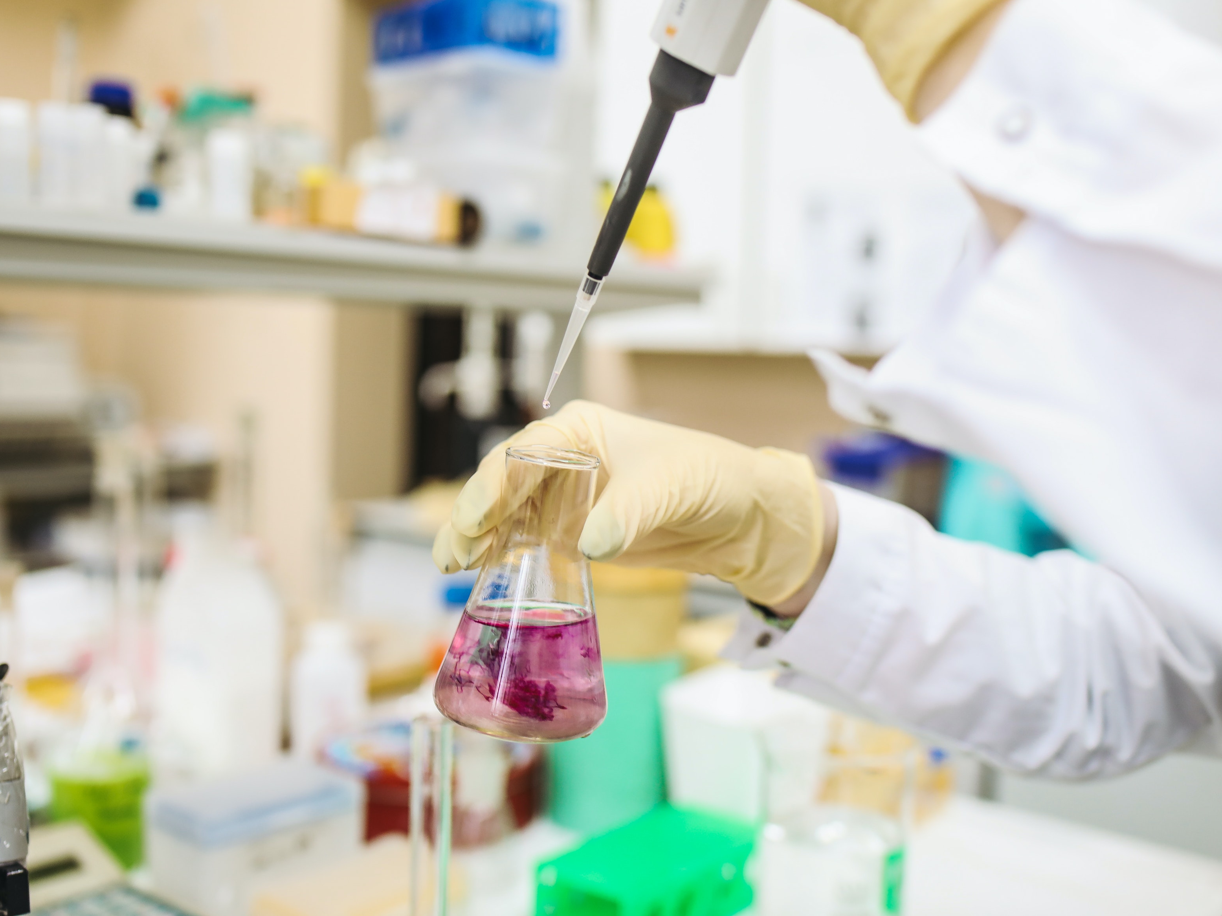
Give me the depth of the yellow latex glove at pixel x=665, y=503. 0.663 m
The blue plastic lid at pixel x=254, y=803, length end to end? 0.131 m
Roughly how long would you say the erlenmeyer flask at pixel x=533, y=613 is? 0.135 m
Give an estimate of the distance between the black pipette shaft at pixel x=644, y=155 and the white plastic bottle at pixel x=215, y=661. 0.549 m
How long is the black pipette shaft at pixel x=644, y=155 in reality? 0.107 m
